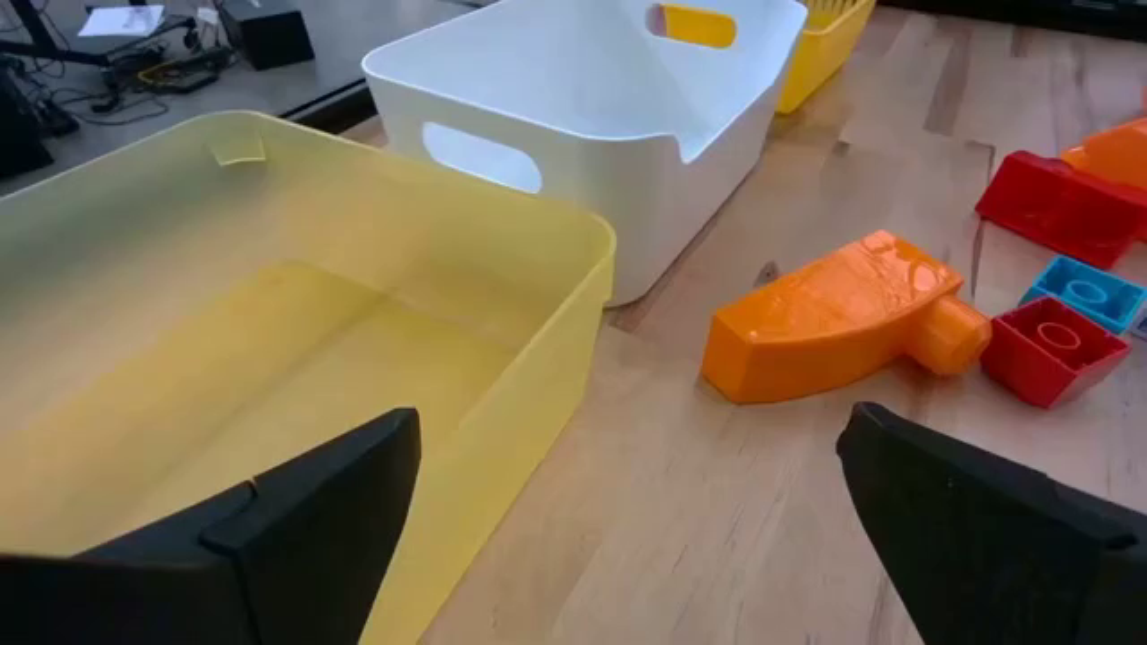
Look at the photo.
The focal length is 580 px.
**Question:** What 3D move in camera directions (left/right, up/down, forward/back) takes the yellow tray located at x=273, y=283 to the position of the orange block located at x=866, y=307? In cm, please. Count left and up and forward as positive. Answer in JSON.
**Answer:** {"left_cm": -23.7, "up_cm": -1.2, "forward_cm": -5.3}

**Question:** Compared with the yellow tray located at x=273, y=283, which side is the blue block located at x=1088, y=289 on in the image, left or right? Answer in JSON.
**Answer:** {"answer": "right"}

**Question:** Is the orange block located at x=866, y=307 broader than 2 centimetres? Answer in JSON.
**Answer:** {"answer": true}

